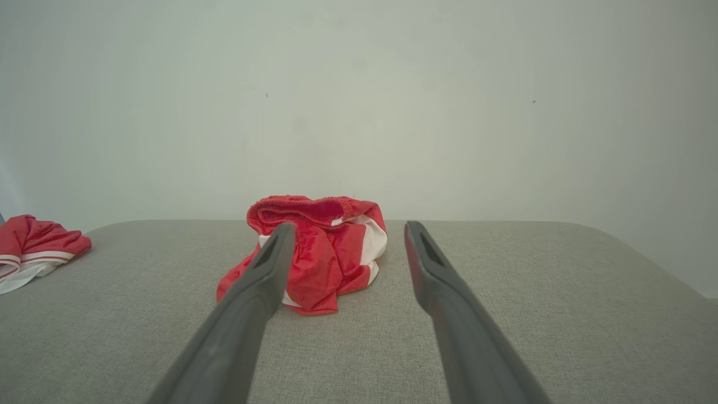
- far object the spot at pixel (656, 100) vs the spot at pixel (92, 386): the spot at pixel (656, 100)
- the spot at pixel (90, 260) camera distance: 44 cm
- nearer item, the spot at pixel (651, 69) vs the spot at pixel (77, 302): the spot at pixel (77, 302)
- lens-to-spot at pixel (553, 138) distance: 58 cm
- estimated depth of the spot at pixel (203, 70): 63 cm
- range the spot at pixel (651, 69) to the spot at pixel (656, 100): 6 cm
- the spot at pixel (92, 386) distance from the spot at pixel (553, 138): 81 cm
